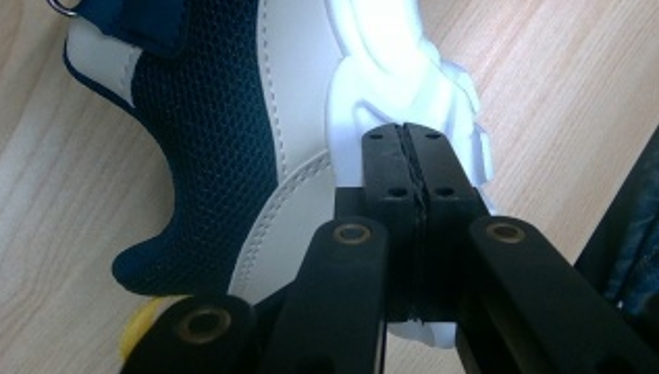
(1) From the camera, how far is the tipped sneaker near column 273, row 82? In cm, please. Tell me briefly.
Solution: Roughly 10.8 centimetres.
(2) What depth would a depth sensor at the camera report for pixel column 200, row 82? In cm, please. Tell me briefly.
Solution: It's about 10.7 centimetres away.
(3) Check whether the distance from the camera to pixel column 53, row 181 is below 7.2 centimetres.
Solution: Nope
(4) Estimate the distance between the camera and pixel column 514, row 61. In cm, please. Tell me briefly.
Solution: Maybe 19.2 centimetres.
(5) Determine whether pixel column 404, row 100 or pixel column 38, row 327 is closer to the camera. Tell me briefly.
Solution: That would be pixel column 404, row 100.
(6) Is pixel column 50, row 13 less than 40 centimetres away from where the picture was taken?
Solution: Yep
(7) Find the depth of pixel column 273, row 158. In cm, please. Tell me briefly.
Solution: Roughly 11.4 centimetres from the viewpoint.
(8) If you measured straight from pixel column 50, row 13 to the tipped sneaker near column 273, row 82 with a ruler, what would you get? In cm, please. Tell me briefly.
Solution: About 11.1 centimetres, straight-line.
